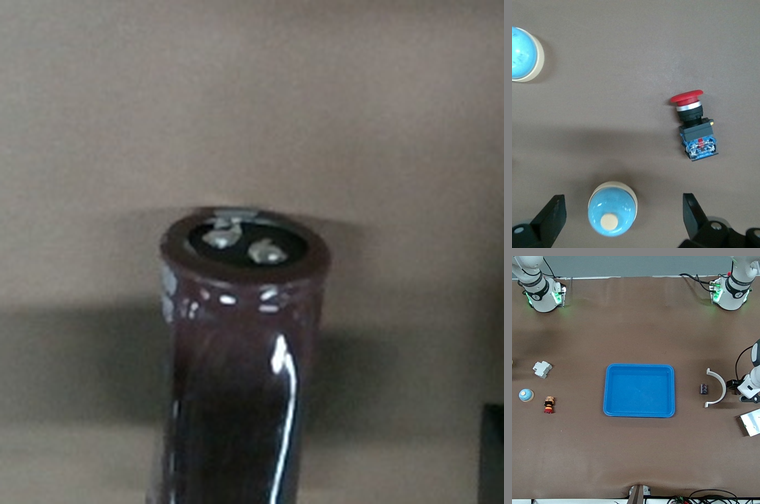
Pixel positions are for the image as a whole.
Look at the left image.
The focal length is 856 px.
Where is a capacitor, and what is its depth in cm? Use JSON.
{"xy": [239, 393], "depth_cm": 14.5}
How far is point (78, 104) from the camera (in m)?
0.16
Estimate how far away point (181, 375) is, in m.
0.15
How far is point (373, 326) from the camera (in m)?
0.17
